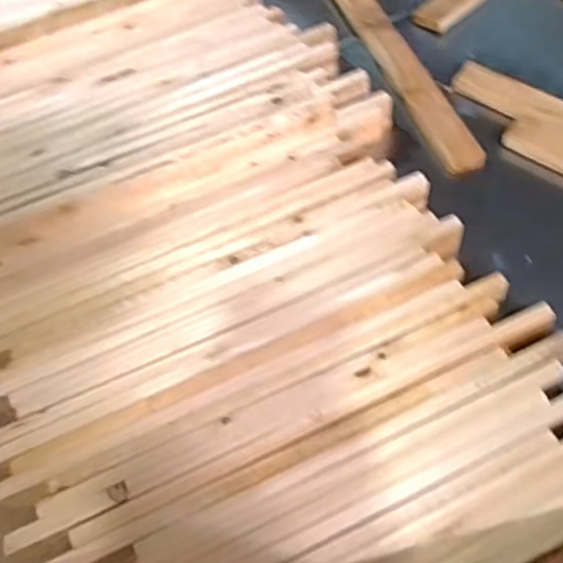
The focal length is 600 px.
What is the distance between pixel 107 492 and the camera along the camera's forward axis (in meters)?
0.58

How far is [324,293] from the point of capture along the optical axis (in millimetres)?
657

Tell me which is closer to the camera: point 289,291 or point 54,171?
point 289,291

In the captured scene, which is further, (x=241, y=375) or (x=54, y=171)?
(x=54, y=171)

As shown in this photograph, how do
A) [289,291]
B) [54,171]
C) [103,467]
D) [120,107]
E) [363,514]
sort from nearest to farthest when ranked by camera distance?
[363,514], [103,467], [289,291], [54,171], [120,107]

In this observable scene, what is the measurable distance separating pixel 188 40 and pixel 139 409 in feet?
1.85

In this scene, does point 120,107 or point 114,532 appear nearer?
point 114,532

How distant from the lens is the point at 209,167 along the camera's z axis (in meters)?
0.74

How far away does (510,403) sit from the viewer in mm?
570

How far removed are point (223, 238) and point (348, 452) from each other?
0.946 ft

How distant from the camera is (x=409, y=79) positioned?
2.776 ft

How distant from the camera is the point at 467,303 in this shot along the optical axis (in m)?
0.63

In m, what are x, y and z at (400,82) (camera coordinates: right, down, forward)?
(0.173, -0.288, 0.847)

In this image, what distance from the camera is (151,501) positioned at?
57.5cm

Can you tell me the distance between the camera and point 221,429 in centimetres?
59.6

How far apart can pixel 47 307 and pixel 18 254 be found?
8.6 cm

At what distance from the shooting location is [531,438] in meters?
0.55

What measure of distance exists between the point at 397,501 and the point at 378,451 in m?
0.05

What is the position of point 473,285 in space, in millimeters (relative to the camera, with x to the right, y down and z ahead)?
(209, 4, 638)

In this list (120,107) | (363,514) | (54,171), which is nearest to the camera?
(363,514)

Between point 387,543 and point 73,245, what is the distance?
48.4 centimetres

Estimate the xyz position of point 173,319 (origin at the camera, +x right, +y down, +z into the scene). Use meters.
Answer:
(-0.117, 0.041, 0.667)

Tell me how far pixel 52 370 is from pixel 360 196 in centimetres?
39.3
